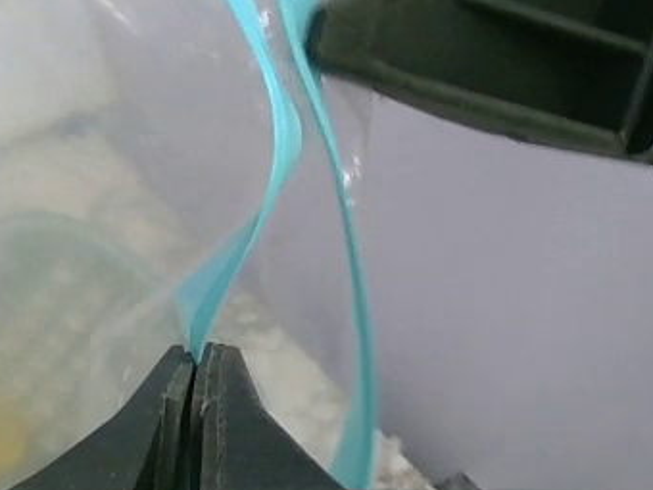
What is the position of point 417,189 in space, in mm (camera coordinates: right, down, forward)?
(89, -55, 773)

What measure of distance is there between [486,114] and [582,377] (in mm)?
667

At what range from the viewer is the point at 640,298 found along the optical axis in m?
0.742

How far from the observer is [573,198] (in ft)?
2.395

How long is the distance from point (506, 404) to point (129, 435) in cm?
77.5

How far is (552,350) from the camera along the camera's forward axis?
2.583 feet

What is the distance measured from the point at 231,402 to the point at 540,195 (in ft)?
2.194

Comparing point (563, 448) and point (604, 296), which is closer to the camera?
point (604, 296)

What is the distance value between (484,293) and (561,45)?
61.8cm

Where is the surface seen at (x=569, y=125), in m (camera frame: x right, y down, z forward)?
(0.056, -0.028, 0.185)

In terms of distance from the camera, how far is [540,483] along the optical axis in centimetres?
84.4

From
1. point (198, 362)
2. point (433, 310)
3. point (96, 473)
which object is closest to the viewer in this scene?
point (96, 473)

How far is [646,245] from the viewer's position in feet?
2.373

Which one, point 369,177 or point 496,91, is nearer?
point 496,91

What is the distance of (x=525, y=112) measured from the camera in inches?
7.14

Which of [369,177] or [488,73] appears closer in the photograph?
[488,73]

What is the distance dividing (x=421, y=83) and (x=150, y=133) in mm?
576

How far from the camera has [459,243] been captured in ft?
2.552

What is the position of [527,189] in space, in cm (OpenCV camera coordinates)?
(18.7, -5.2, 74.1)

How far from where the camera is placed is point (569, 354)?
2.566 ft

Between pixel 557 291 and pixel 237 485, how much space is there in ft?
2.374

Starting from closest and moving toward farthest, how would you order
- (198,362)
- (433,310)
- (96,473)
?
1. (96,473)
2. (198,362)
3. (433,310)

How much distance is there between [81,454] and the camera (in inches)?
3.41
